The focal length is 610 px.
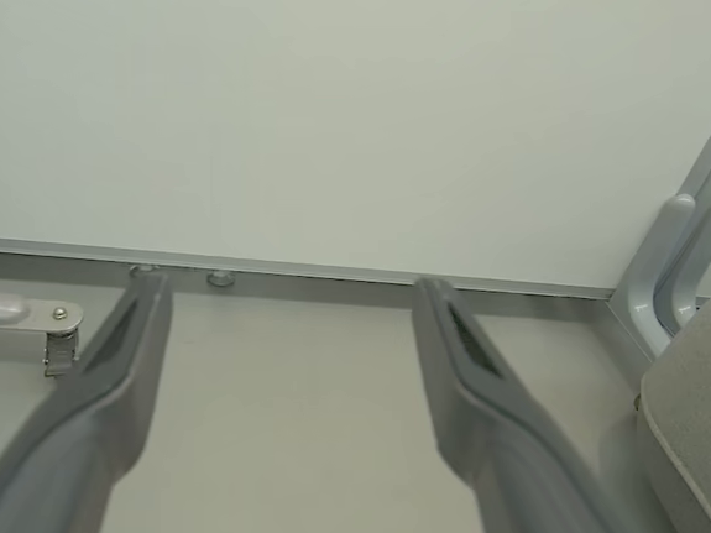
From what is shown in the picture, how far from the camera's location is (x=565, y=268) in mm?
904

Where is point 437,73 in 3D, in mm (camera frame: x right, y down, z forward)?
(91, -217, 707)

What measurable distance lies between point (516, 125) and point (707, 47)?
0.226 metres

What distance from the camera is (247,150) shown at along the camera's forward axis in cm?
72.1

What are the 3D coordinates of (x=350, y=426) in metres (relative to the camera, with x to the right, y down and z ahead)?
(-0.005, 0.195, 0.732)

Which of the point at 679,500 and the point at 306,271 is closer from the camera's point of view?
the point at 679,500

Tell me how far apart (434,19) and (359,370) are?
435 mm

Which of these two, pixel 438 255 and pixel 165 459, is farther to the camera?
pixel 438 255

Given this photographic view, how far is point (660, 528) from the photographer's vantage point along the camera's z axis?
0.682 meters

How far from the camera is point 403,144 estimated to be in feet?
2.463

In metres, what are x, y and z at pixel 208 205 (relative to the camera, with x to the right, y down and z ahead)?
(-0.185, -0.078, 0.756)

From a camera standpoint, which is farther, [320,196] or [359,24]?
[320,196]

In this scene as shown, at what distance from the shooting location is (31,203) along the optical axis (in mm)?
714

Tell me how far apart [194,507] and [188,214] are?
360 mm

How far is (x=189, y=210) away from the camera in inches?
29.75

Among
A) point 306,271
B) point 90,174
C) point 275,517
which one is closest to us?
point 275,517

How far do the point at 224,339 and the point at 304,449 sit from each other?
20.3cm

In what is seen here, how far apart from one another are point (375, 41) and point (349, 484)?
487mm

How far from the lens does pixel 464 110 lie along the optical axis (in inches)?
29.03

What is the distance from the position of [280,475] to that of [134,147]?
417mm

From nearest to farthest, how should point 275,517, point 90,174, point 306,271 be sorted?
1. point 275,517
2. point 90,174
3. point 306,271

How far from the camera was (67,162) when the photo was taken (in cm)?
69.2

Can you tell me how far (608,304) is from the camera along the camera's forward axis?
0.951 m
